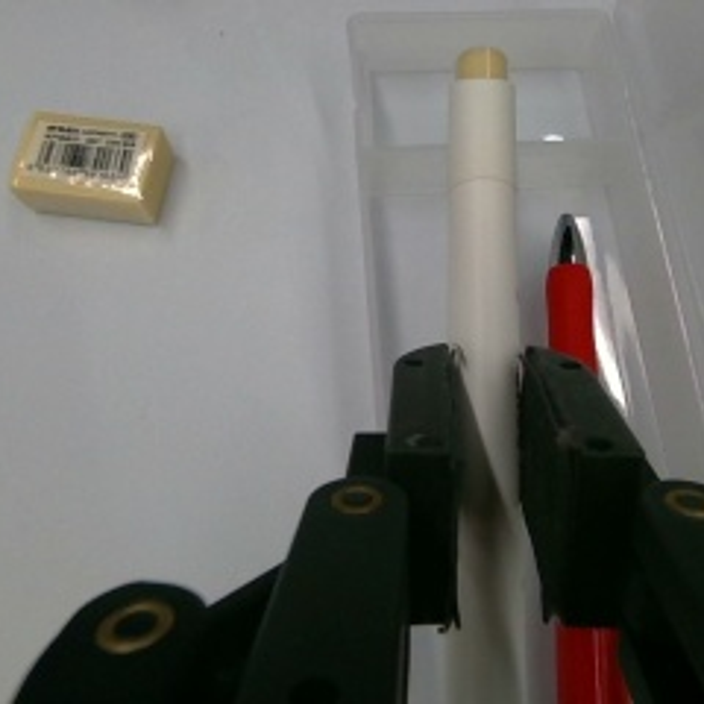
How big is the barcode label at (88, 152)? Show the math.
True size ~ 2.4 cm
Endpoints: (38, 146), (135, 158)
Size in the image = sqrt((135 - 38)**2 + (158 - 146)**2) = 98 px
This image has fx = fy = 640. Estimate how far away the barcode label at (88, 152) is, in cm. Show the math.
Depth = focal length * true size / size in the image = 640 * 2.4 / 98 = 15.7 cm
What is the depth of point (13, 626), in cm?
13.4
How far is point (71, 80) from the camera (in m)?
0.179
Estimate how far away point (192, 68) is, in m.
0.183
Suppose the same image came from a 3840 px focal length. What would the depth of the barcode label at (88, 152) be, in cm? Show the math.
Depth = focal length * true size / size in the image = 3840 * 2.4 / 98 = 94.0 cm
